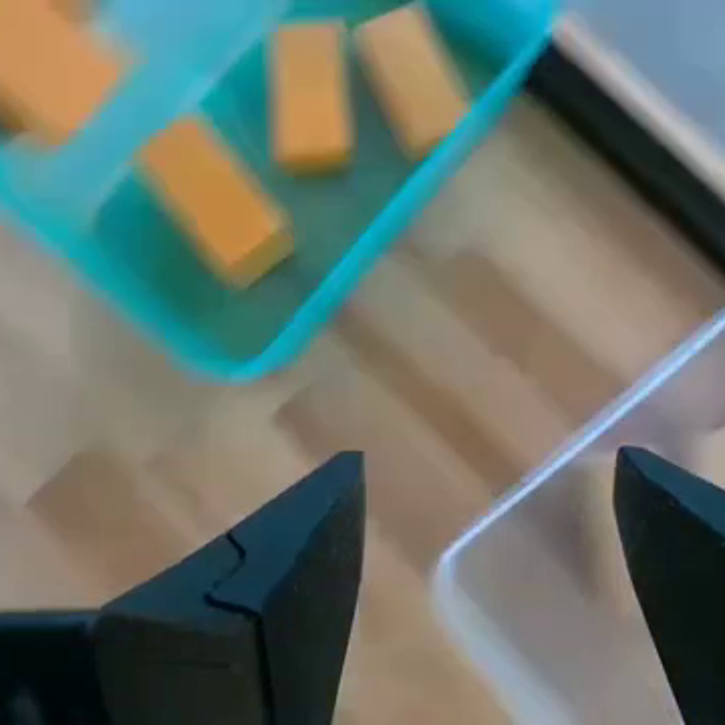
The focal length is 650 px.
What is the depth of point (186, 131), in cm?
25.3
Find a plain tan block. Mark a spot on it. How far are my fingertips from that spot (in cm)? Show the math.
Where the fingertips would meet: at (499, 475), depth ≈ 10.9 cm
Plain tan block: at (411, 73), depth ≈ 27.7 cm
Ahead = object depth - fingertip depth = 27.7 - 10.9 = 16.8 cm
Right of the fingertips ≈ -2.1 cm
Down from the fingertips ≈ -14.2 cm
Distance = sqrt(ahead^2 + right^2 + down^2) = sqrt(16.8^2 + (-2.1)^2 + (-14.2)^2) = 22.1 cm
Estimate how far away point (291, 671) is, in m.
0.068
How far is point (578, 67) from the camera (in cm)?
28.5
